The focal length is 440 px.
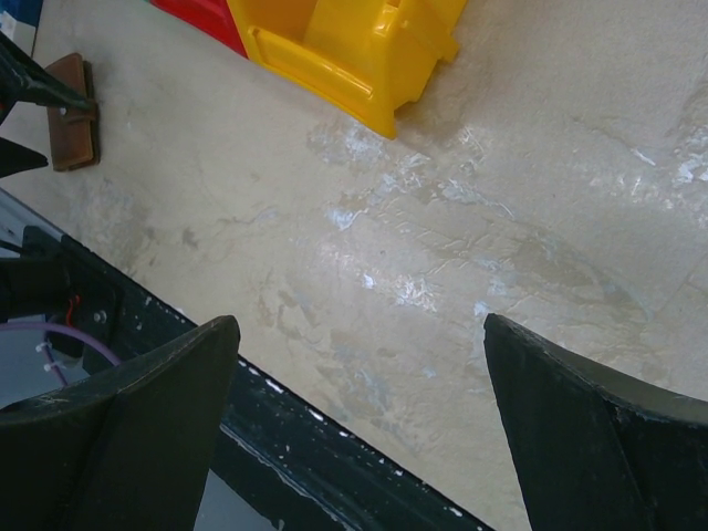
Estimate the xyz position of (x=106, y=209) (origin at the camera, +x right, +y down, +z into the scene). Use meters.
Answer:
(-0.263, -0.064, 0.444)

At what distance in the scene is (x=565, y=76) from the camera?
0.723 feet

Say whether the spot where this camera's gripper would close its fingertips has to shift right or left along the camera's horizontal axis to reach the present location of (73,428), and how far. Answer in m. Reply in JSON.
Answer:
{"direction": "left", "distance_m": 0.043}

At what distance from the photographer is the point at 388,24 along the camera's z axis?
0.184 metres

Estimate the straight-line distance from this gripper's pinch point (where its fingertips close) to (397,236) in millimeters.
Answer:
136

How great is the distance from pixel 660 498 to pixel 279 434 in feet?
1.029

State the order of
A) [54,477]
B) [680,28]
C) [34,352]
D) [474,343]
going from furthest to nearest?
[34,352], [474,343], [680,28], [54,477]

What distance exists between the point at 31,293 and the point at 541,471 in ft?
1.626

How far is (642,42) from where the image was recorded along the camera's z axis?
20.3cm

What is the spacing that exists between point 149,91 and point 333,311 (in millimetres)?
271

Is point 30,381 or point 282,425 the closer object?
point 282,425

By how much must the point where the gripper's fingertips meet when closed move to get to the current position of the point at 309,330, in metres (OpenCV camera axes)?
(-0.038, 0.025, 0.172)

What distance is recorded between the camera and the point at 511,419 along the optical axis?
122 millimetres

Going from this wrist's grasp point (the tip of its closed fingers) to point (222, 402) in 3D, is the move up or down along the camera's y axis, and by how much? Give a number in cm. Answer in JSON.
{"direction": "down", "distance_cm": 2.2}

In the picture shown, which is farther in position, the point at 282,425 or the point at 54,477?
the point at 282,425

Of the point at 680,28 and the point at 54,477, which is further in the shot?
the point at 680,28

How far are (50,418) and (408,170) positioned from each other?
235mm

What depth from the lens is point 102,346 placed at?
1.472ft

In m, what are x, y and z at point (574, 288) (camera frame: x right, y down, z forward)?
(0.111, 0.008, 0.227)

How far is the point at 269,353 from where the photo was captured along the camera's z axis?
344mm

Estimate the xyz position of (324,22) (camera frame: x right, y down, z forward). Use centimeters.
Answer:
(-2.5, -16.4, 28.4)

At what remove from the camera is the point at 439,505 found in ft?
0.908

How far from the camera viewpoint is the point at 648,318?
0.211 metres

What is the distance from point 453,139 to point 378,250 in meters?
0.082

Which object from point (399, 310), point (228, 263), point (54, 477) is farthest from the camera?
point (228, 263)

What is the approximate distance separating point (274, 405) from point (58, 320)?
308mm

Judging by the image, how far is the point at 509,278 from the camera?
9.61 inches
